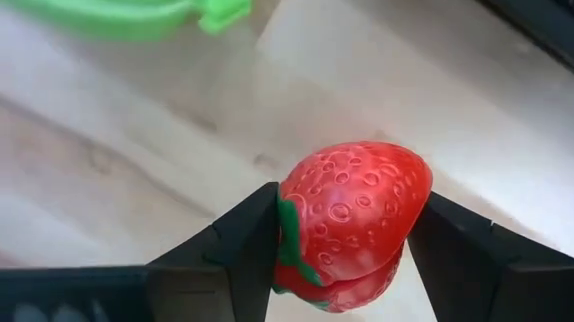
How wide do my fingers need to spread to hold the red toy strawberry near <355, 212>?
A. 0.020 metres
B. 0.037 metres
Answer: B
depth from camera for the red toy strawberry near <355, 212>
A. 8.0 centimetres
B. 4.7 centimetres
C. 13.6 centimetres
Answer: A
